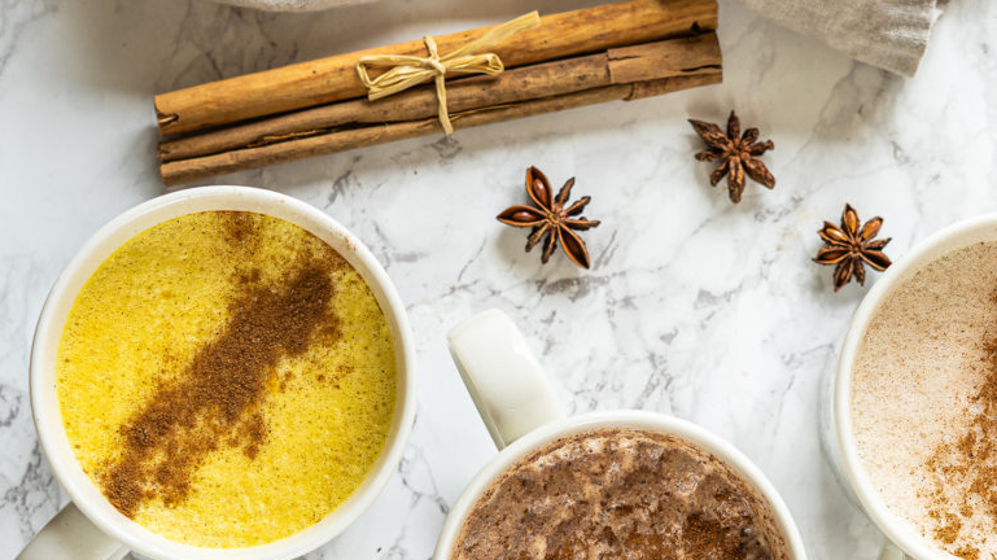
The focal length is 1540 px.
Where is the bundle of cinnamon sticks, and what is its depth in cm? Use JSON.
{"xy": [514, 91], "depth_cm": 38.8}
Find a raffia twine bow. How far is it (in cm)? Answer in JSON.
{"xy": [438, 65], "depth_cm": 38.5}
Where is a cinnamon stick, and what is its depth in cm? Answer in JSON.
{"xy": [514, 56], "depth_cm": 38.9}
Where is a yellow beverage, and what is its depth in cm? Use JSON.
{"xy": [226, 377], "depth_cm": 36.5}
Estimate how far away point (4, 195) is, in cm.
39.6
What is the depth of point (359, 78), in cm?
38.5
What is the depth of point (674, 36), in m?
0.395
